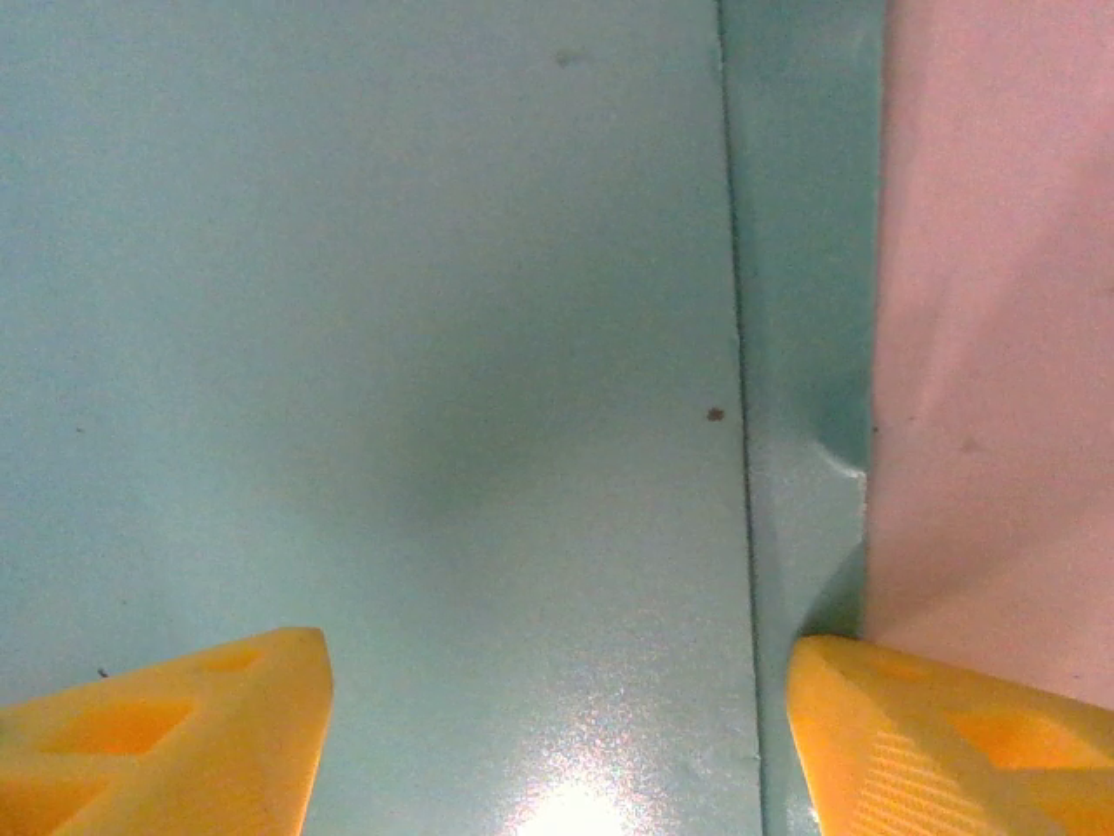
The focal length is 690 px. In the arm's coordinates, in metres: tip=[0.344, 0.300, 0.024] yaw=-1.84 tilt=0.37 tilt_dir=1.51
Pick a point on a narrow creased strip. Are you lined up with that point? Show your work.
Narrow creased strip: pixel (801, 262)
Where the gripper would land: (584, 618)
Error right in the picture ≈ 0.020 m
Error up in the picture ≈ 0.056 m
Picture right, in the arm's axes = (cos(yaw), sin(yaw)) = (cos(-1.84), sin(-1.84)) = (-0.266, -0.964)
Picture up, in the arm's axes = (-sin(yaw), cos(yaw)) = (0.964, -0.266)
Move = error right × picture right + error up × picture up = 0.020 × (-0.266, -0.964) + 0.056 × (0.964, -0.266) = (0.049, -0.034) m
New position = tip + move = (0.344, 0.300) + (0.049, -0.034) = (0.393, 0.266) m
Length of the move = √(0.049² + (-0.034)²) = 0.060 m
Lined up (within 0.02 m)? 0.060 ≥ 0.02, so no
